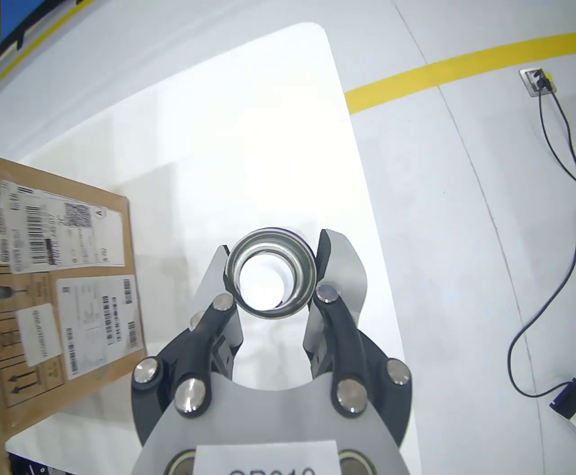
[request] Could you estimate how much farther the white tabletop at (251, 134) is from the camera than the metal-rimmed can at (269, 280)? In centimeters, please.
[reply] About 17.9 cm
[request] closer one? the spot at (306, 299) / the spot at (422, 21)
[reply] The spot at (306, 299)
[request] depth of the spot at (165, 168)
In centimeters, please.
[reply] About 29.5 cm
[request] How far is the spot at (154, 199) from me, looking through this camera? In centimeters, please.
[reply] About 29.5 cm
[request] Would you say the spot at (240, 226) sits under 10 cm away from the camera?
[reply] No
[request] Kindly provide the distance between the spot at (240, 226) and the metal-rimmed can at (269, 280). In centimeters, please.
[reply] About 18.3 cm
